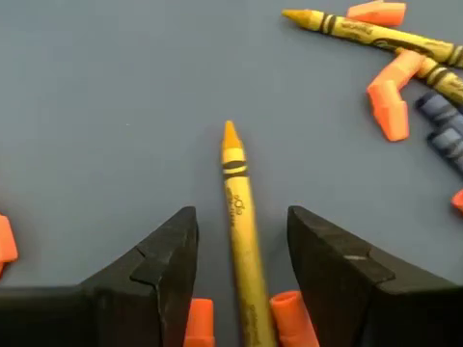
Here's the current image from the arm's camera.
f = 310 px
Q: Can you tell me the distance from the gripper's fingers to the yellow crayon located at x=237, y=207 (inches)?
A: 0.3
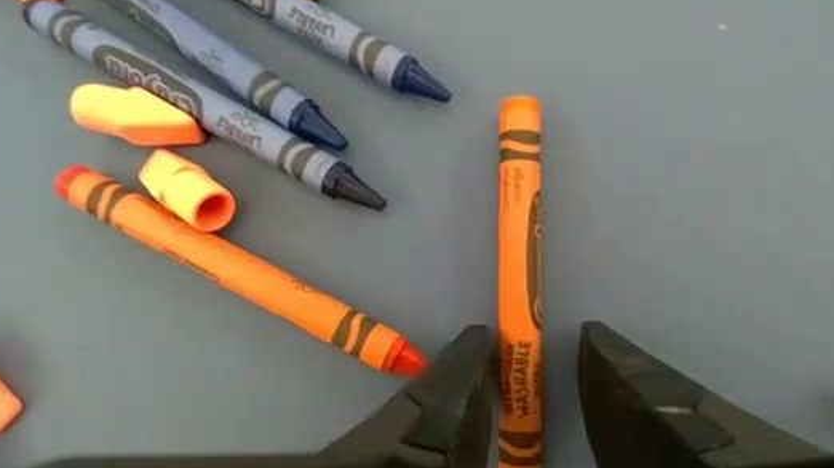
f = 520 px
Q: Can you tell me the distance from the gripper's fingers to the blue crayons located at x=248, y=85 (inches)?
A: 3.3
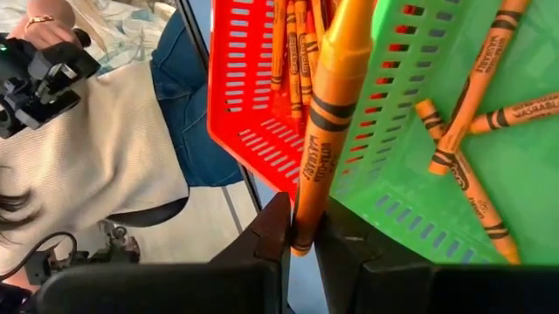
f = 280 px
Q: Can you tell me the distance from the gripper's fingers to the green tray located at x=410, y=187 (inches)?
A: 3.5
